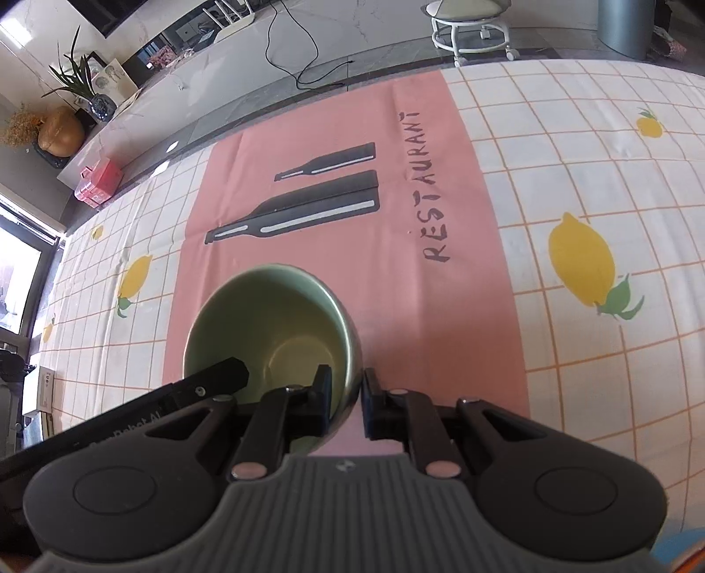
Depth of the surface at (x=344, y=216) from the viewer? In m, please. 0.251 metres.
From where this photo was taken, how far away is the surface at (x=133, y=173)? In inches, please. 56.6 inches.
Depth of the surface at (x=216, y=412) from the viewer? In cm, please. 7.9 centimetres.
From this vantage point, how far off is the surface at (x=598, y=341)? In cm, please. 15.4 centimetres.
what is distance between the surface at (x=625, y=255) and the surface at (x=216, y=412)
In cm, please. 24.3 centimetres.
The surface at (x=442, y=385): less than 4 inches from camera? No.
